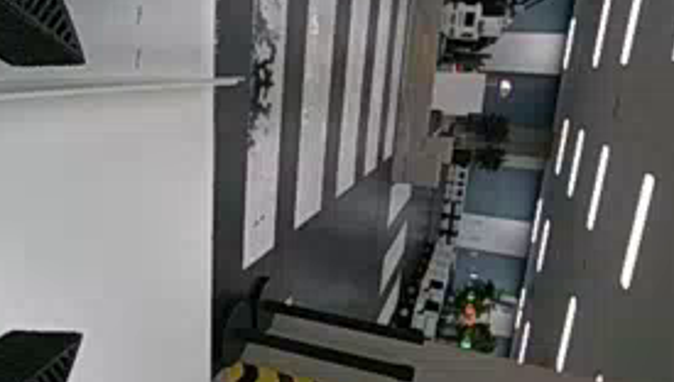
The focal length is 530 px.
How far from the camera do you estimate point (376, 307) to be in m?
7.087

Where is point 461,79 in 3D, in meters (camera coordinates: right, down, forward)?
(1.884, -1.713, 8.475)

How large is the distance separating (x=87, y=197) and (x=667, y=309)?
5.411 metres

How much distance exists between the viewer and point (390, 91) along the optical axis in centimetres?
578.6

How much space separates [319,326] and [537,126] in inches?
475.09

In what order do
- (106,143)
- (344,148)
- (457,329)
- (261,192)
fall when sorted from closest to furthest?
(106,143) < (261,192) < (344,148) < (457,329)

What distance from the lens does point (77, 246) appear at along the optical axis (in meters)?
0.407

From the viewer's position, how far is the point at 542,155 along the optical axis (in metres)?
13.950

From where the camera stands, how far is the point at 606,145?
8115 millimetres

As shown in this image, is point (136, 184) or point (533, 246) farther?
point (533, 246)

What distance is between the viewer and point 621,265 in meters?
6.418

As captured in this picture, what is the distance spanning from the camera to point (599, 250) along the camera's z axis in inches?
295.55

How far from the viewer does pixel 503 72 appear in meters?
13.926

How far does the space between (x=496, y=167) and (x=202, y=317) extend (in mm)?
14240

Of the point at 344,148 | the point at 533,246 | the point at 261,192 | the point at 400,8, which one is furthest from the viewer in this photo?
the point at 533,246

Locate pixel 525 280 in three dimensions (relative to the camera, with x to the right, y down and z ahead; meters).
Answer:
(4.709, 2.270, 14.072)

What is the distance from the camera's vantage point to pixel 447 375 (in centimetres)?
279.6

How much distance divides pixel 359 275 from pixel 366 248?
32.6 cm

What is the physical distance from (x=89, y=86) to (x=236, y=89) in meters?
1.984

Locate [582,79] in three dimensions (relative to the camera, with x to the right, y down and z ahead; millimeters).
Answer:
(4719, -2174, 11009)

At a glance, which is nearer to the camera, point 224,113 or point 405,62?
point 224,113

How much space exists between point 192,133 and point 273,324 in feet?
8.921

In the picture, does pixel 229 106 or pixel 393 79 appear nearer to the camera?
pixel 229 106
